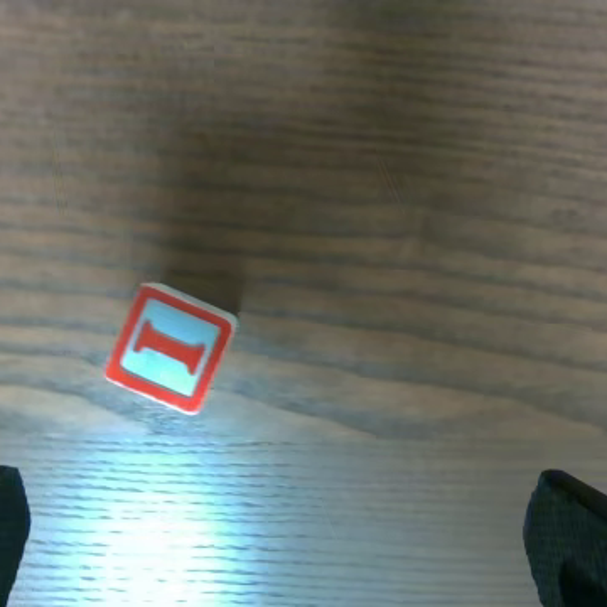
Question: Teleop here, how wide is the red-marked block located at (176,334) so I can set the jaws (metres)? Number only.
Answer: 0.028

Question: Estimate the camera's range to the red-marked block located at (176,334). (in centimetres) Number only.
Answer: 15.4

